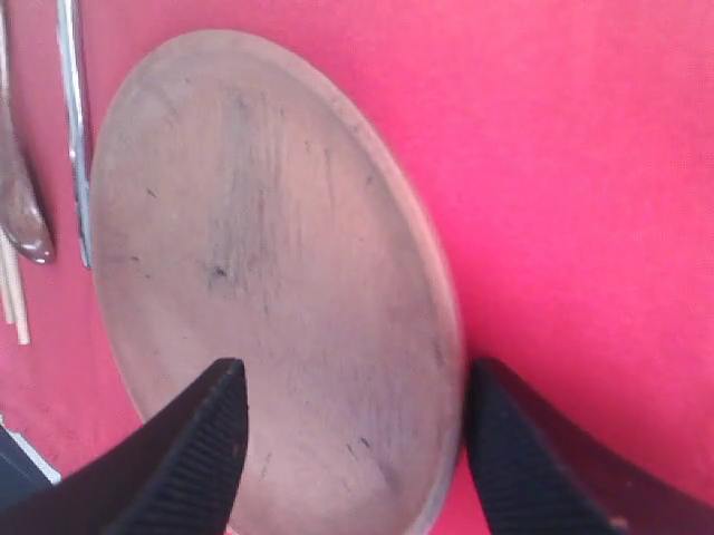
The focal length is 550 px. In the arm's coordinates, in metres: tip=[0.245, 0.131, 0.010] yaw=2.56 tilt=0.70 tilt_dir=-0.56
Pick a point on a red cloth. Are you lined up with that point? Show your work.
Red cloth: pixel (547, 123)
Where the gripper would land, going straight down: (382, 384)
Offset right in the picture ~ 0.024 m
Offset up in the picture ~ 0.060 m
Picture right, in the arm's axes = (cos(yaw), sin(yaw)) = (cos(2.56), sin(2.56)) = (-0.836, 0.549)
Picture up, in the arm's axes = (-sin(yaw), cos(yaw)) = (-0.549, -0.836)
Move = offset right * picture right + offset up * picture up = 0.024 * (-0.836, 0.549) + 0.060 * (-0.549, -0.836) = (-0.053, -0.037) m
Goal = tip + move = (0.245, 0.131) + (-0.053, -0.037) = (0.192, 0.094) m
Distance to move = sqrt((-0.053)**2 + (-0.037)**2) = 0.065 m
Lined up (within 0.02 m)? 0.065 >= 0.02, so no
